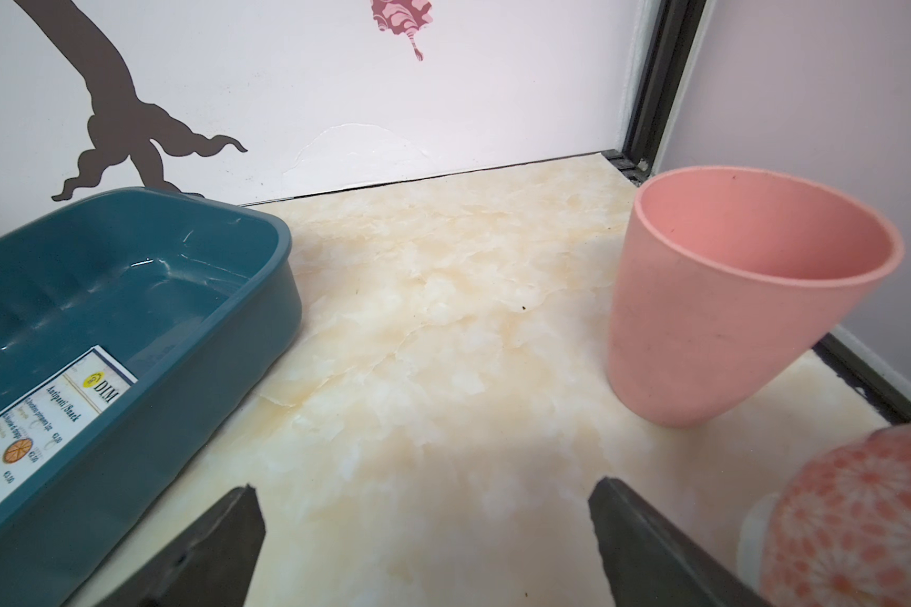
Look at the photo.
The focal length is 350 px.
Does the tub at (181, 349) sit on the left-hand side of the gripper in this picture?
Yes.

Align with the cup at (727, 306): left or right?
right

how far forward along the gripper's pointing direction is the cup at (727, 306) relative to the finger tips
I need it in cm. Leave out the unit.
5.9

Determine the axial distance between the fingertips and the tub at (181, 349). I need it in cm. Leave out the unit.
8.3

